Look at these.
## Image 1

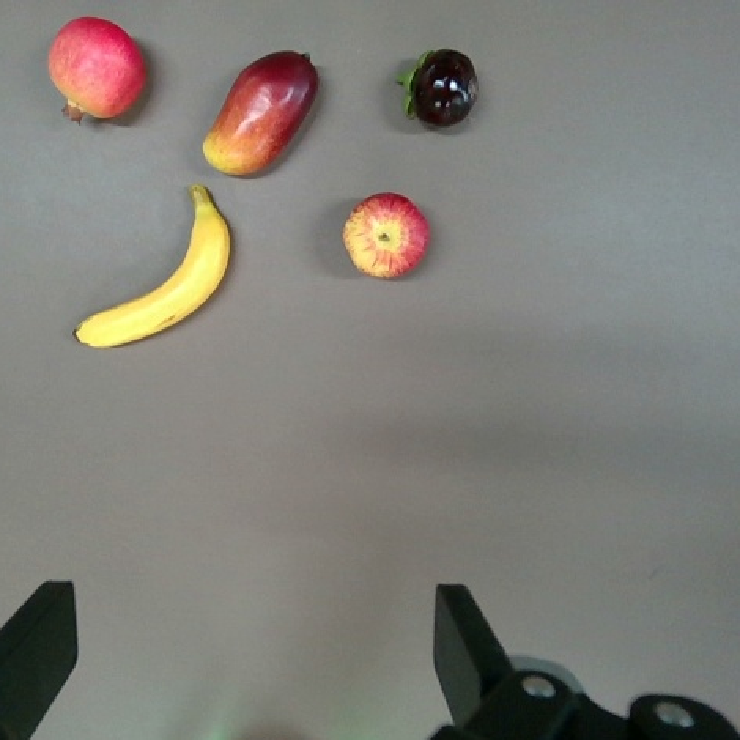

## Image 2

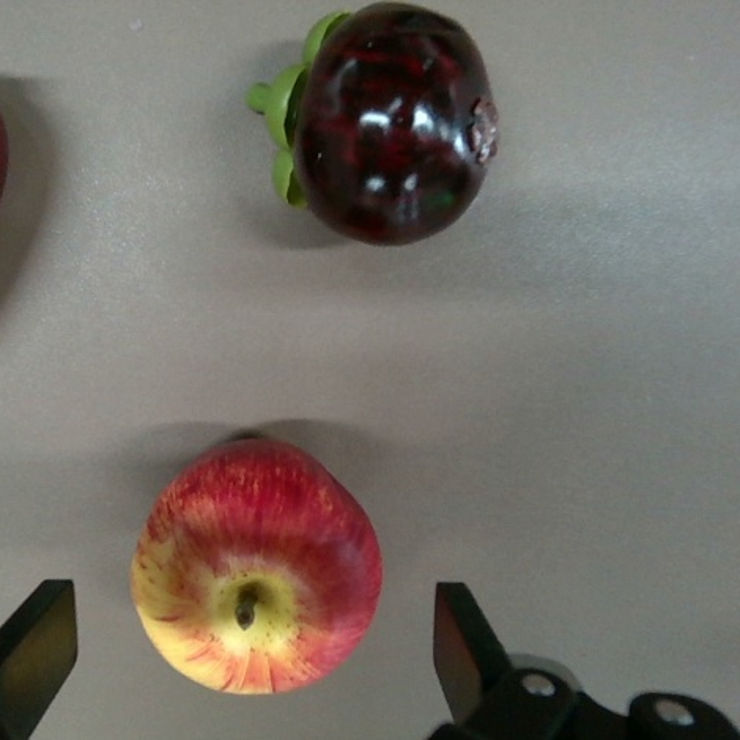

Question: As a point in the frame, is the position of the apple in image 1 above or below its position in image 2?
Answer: above

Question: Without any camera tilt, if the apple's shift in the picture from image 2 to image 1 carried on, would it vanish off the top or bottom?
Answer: top

